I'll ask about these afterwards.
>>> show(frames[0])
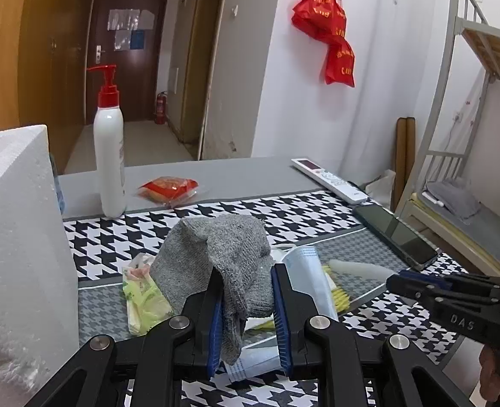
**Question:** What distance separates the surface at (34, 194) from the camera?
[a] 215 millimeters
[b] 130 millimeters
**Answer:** b

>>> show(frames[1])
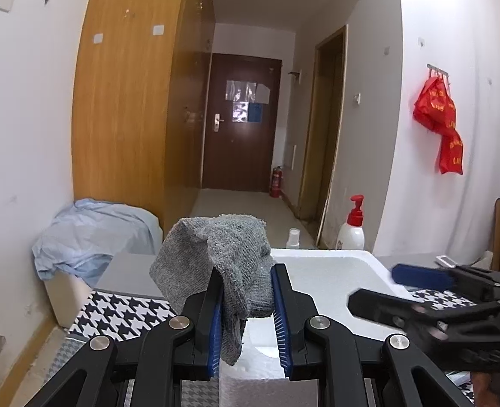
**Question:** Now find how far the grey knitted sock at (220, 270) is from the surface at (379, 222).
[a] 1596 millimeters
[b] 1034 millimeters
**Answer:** a

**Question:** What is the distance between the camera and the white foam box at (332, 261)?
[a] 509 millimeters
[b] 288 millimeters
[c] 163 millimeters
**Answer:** b

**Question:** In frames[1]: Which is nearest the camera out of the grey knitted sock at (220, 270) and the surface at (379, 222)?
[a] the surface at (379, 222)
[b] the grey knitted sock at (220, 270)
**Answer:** b

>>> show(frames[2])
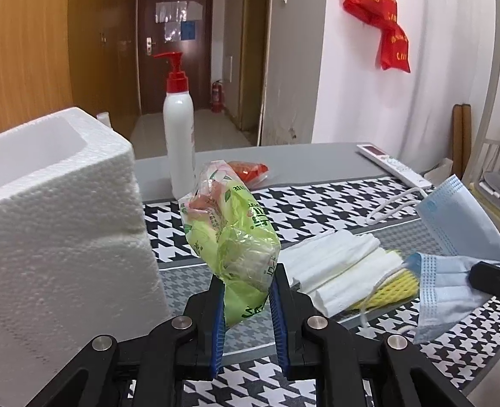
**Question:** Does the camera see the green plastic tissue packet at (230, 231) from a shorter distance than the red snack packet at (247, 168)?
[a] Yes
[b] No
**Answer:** a

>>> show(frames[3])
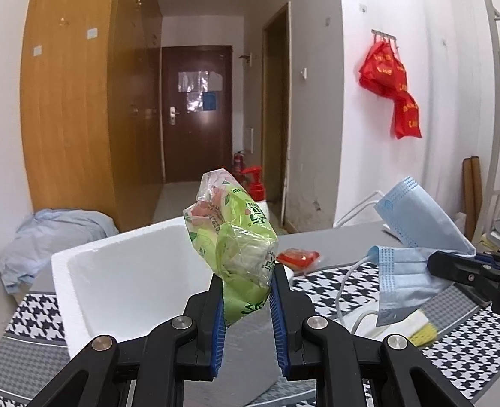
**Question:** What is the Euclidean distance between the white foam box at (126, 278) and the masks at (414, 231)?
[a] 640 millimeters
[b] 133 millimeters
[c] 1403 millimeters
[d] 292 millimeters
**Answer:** d

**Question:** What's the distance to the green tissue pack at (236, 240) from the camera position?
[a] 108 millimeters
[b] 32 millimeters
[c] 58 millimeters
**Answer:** a

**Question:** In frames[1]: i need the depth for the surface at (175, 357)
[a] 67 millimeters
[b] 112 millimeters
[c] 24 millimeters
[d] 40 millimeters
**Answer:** a

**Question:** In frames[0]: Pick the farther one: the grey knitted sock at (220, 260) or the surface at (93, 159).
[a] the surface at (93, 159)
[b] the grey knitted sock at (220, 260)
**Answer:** a

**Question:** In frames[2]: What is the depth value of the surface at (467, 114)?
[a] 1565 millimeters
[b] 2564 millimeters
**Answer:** a

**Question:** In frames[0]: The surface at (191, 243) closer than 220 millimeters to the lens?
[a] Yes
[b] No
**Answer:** a

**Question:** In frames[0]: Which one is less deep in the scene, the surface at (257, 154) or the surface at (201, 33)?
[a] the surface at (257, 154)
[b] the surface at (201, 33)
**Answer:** a

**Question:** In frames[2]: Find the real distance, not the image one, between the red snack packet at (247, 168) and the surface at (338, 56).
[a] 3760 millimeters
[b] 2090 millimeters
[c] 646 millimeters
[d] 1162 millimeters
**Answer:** d

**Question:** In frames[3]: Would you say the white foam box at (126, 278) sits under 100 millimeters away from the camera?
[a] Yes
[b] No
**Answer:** b

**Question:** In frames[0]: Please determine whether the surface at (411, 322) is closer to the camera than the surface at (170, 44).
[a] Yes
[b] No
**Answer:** a

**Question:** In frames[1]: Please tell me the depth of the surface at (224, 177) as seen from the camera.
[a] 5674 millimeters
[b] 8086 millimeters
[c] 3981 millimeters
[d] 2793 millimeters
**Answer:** c

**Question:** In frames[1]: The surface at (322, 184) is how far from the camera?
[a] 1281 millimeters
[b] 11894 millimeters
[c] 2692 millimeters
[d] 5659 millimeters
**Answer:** c

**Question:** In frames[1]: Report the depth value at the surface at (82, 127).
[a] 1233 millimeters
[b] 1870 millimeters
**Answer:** a

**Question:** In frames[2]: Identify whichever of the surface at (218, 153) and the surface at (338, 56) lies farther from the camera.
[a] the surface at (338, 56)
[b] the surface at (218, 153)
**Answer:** a

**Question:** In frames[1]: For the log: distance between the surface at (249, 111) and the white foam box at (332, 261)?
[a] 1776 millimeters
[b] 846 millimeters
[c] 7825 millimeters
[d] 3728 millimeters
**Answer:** d

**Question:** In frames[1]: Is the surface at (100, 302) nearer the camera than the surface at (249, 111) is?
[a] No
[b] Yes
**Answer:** b

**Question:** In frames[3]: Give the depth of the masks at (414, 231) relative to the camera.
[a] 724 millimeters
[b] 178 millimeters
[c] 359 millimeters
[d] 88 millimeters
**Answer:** b

